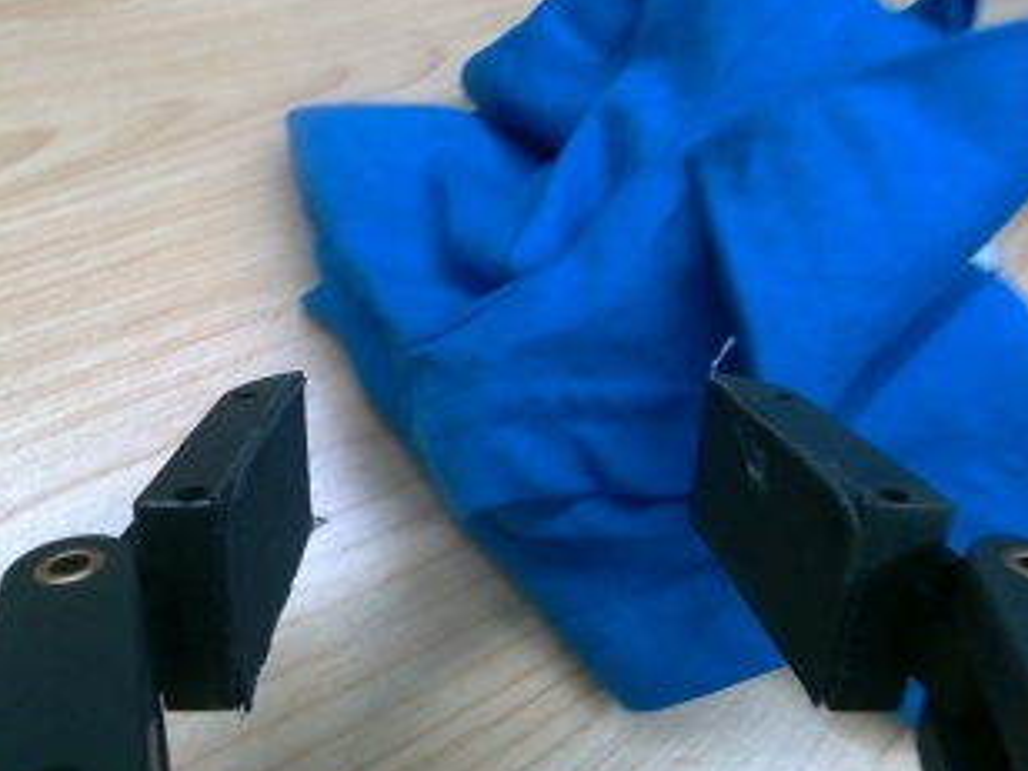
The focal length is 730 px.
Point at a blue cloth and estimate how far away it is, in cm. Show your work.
Pixel: (659, 288)
Edges: (384, 419), (998, 225)
Apparent span = sqrt((998 - 384)**2 + (419 - 225)**2) = 644 px
Physical span ~ 10.3 cm
Depth = focal length * physical span / apparent span = 730 * 10.3 / 644 = 11.7 cm
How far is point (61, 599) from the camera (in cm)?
6.1
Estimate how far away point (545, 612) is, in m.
0.132
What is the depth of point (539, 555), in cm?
12.7
